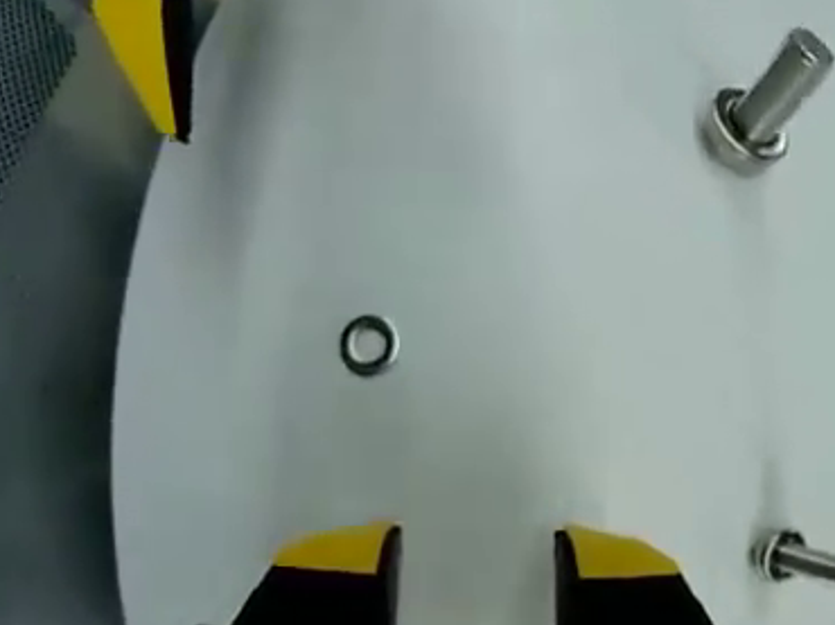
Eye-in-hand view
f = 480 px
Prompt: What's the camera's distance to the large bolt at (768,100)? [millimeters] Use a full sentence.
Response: Measured from the camera, the large bolt at (768,100) is 129 mm away.

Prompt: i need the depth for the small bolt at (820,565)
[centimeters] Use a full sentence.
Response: The small bolt at (820,565) lies at roughly 10.1 cm from the camera.

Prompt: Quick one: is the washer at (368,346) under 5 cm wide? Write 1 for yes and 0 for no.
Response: 1

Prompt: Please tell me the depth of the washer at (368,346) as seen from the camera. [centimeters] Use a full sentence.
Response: Seen from the camera, the washer at (368,346) lies at a depth of 15.0 cm.

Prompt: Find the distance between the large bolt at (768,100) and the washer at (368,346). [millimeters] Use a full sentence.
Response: Taking depth into account, the large bolt at (768,100) and the washer at (368,346) are 164 mm apart.

